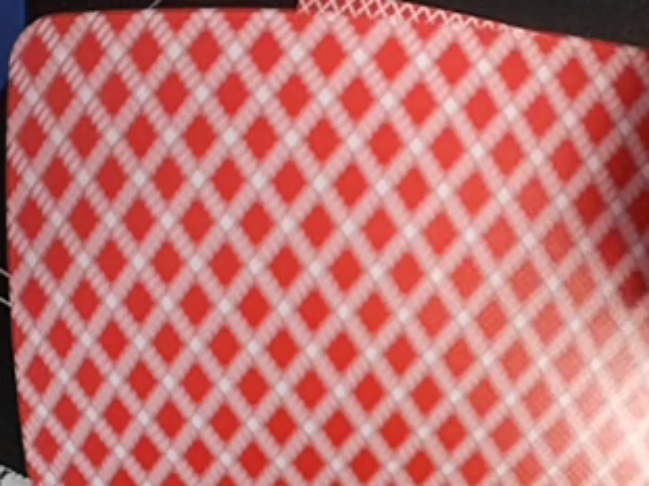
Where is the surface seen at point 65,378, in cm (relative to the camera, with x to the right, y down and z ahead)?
(-1.8, 0.9, 4.6)

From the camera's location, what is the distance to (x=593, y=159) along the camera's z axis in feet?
0.14

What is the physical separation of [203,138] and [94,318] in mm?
14

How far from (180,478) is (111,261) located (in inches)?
0.62

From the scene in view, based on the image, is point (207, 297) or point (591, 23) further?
point (591, 23)

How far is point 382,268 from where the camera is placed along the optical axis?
0.04m

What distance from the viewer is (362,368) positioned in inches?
1.77

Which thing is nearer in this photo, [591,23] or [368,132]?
[368,132]

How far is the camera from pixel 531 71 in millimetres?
42

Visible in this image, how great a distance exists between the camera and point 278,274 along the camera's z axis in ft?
0.14

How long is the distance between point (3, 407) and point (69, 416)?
0.15 m

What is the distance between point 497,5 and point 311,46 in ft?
0.44

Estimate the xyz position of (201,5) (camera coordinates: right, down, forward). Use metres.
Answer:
(-0.031, -0.059, 0.167)

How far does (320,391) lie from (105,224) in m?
0.02

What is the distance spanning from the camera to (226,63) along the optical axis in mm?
43

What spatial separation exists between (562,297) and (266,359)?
2.0cm

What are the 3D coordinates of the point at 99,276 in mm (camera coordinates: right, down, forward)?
(-15, 2, 45)

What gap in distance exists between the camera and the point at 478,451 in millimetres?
45

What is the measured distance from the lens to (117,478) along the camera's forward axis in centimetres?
4.7

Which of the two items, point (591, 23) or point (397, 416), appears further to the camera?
point (591, 23)

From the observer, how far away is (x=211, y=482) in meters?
0.05
